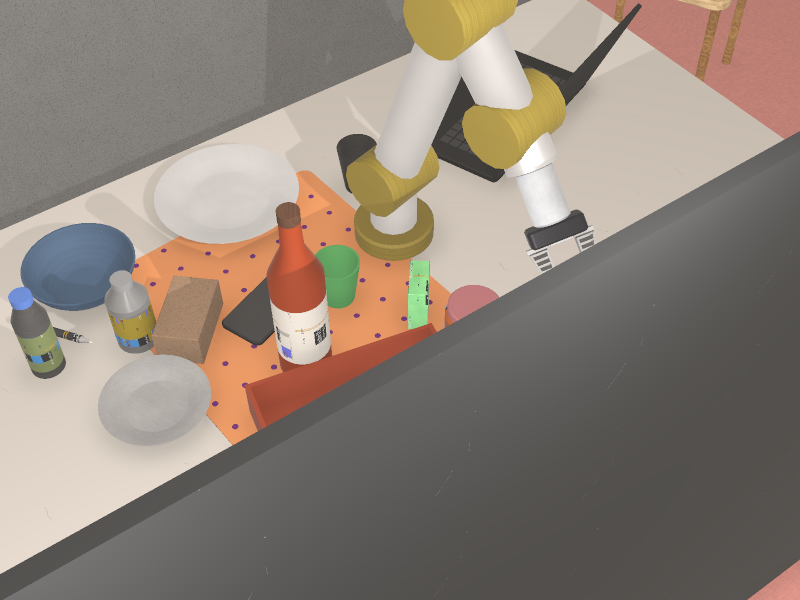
### is the bowl @ (76, 265) behind the bottle @ (297, 295) depth-wise
(Y/N)
Y

### is the box @ (188, 318) behind pixel (261, 591) depth-wise
(Y/N)
Y

### is pixel (626, 13) behind pixel (394, 214) depth-wise
(Y/N)
Y

### is pixel (289, 372) behind pixel (775, 508) depth-wise
(Y/N)
N

### How far is pixel (459, 302) from where the picture was taken? A rough figure will do.
Approximately 5 feet

